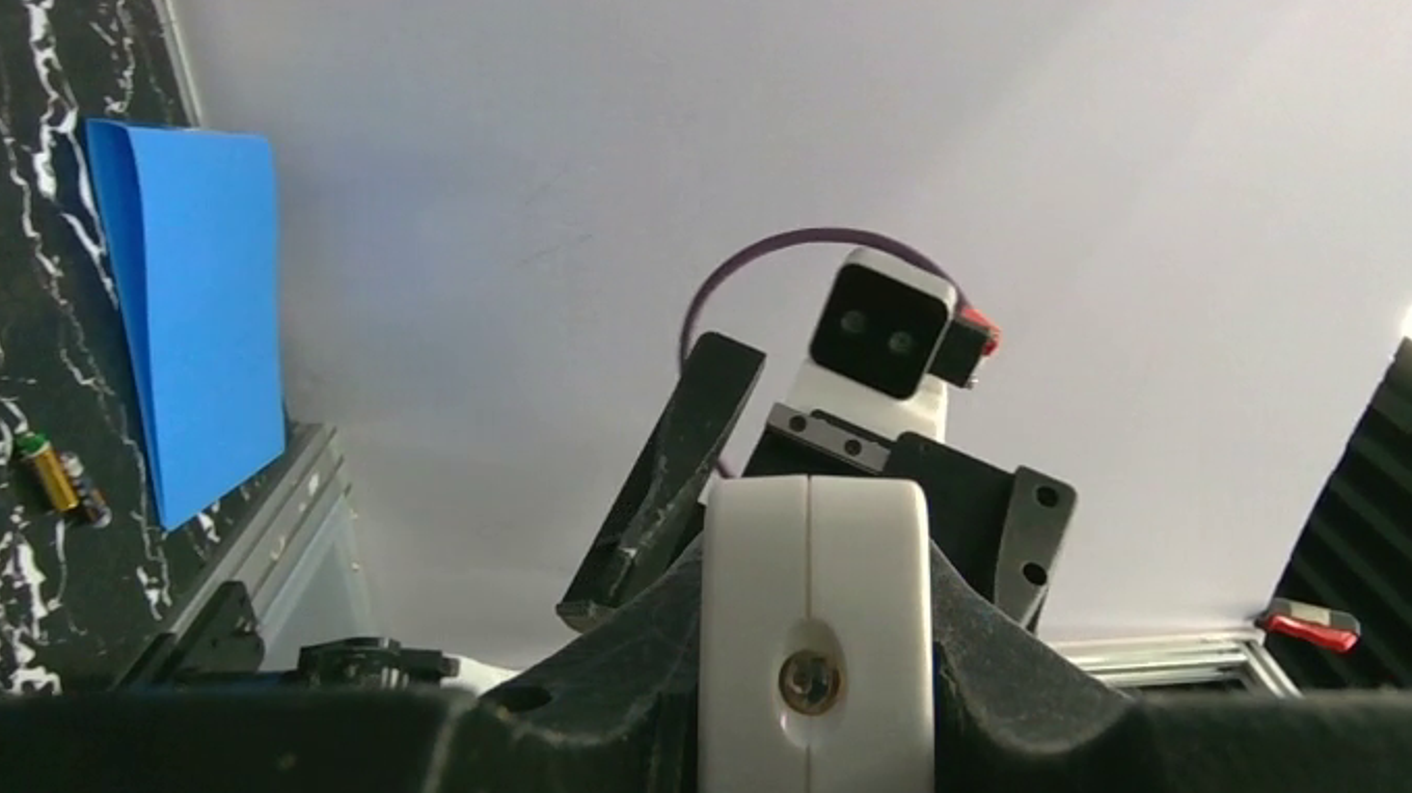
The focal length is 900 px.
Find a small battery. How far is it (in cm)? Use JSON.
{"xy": [32, 445], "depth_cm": 40.5}
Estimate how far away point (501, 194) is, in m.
0.663
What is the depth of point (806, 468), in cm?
30.1
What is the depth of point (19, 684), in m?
0.403
